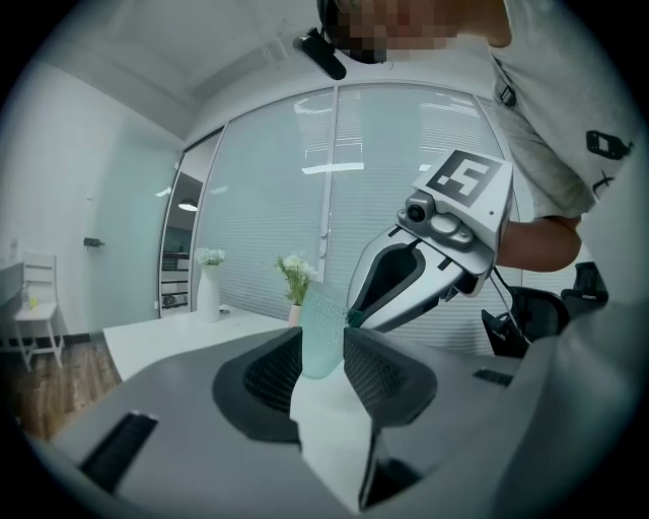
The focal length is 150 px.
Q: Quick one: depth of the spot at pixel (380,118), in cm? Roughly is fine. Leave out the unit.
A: 72
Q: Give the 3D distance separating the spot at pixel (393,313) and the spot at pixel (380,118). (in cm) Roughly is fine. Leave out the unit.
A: 113
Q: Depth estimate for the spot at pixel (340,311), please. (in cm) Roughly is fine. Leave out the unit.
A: 11
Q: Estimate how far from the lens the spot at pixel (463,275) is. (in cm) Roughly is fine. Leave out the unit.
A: 9
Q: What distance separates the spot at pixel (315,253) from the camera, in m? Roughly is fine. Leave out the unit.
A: 0.74
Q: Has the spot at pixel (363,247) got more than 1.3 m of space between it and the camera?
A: No.
